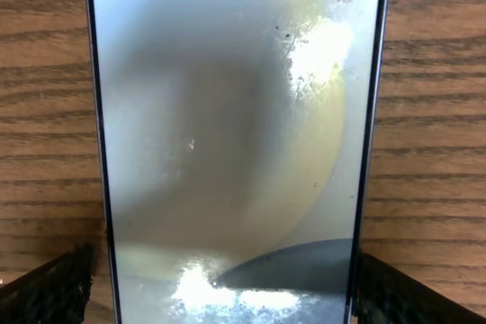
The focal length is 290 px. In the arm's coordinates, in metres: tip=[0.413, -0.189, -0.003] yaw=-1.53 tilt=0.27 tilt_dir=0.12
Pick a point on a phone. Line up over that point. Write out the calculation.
Phone: at (236, 79)
Going straight down, the gripper lands at: (219, 266)
Offset right in the image ≈ 0.004 m
Offset up in the image ≈ 0.059 m
Image right, in the arm's axes = (cos(yaw), sin(yaw)) = (cos(-1.53), sin(-1.53)) = (0.041, -0.999)
Image up, in the arm's axes = (-sin(yaw), cos(yaw)) = (0.999, 0.041)
Move = offset right · image right + offset up · image up = 0.004 · (0.041, -0.999) + 0.059 · (0.999, 0.041) = (0.059, -0.002) m
Goal = tip + move = (0.413, -0.189) + (0.059, -0.002) = (0.472, -0.191) m
Length of the move = √(0.059² + (-0.002)²) = 0.059 m
Already lined up (within 0.02 m)? 0.059 ≥ 0.02, so no
